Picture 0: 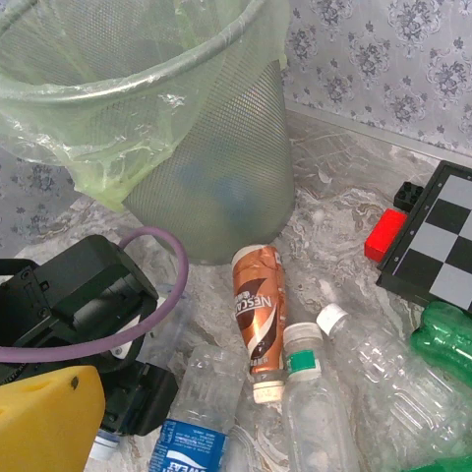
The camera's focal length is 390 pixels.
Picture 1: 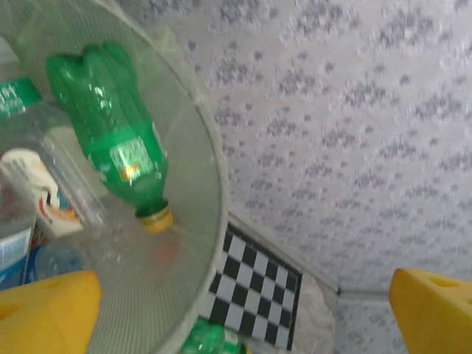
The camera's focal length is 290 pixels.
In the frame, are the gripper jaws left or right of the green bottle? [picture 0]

left

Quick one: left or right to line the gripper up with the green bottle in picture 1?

left

